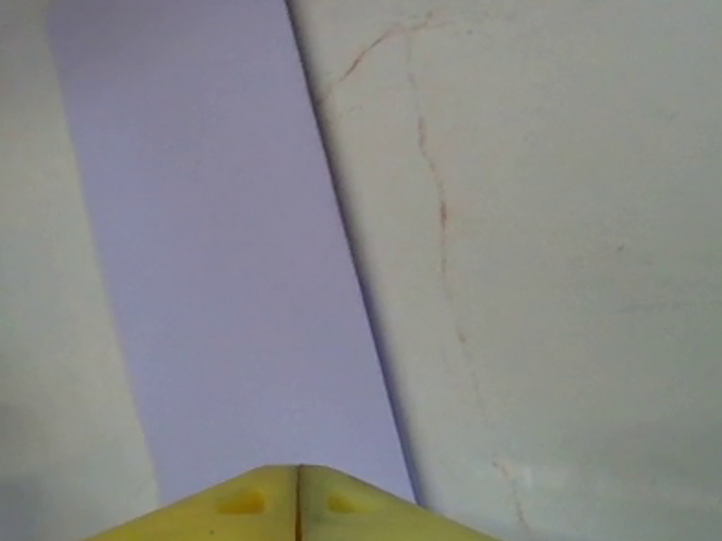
> Which has the lower depth value, the spot at (x=277, y=281) or the spot at (x=386, y=111)? Reply in plain English.
The nearer to the camera, of the spot at (x=277, y=281) and the spot at (x=386, y=111), is the spot at (x=386, y=111).
> please estimate depth for the spot at (x=108, y=307)
Reply in plain English.
The camera sees the spot at (x=108, y=307) at a depth of 21.4 cm.
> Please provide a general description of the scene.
The photo is a close view of a pale, off-white surface with a flat lavender strip lying diagonally across it. Yellow gripper fingers are visible at the bottom edge.
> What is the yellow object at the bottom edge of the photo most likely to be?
The gripper's fingers
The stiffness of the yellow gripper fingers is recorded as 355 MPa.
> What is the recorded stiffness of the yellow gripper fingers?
355 MPa
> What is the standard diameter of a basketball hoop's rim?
18 inches (about 46 cm)
> How far would I have to move to get from the spot at (x=266, y=47) to the sheet near (x=207, y=205) in a straight line? Reply in plain English.
The estimated distance from the sheet near (x=207, y=205) to the spot at (x=266, y=47) is 4.3 cm.
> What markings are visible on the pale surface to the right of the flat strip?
The pale surface bears thin, irregular reddish-brown lines that resemble cracks or scratches.
> What's the straight distance from the spot at (x=235, y=98) over to the spot at (x=108, y=307)? Reply in plain English.
The estimated distance from the spot at (x=108, y=307) to the spot at (x=235, y=98) is 8.6 cm.
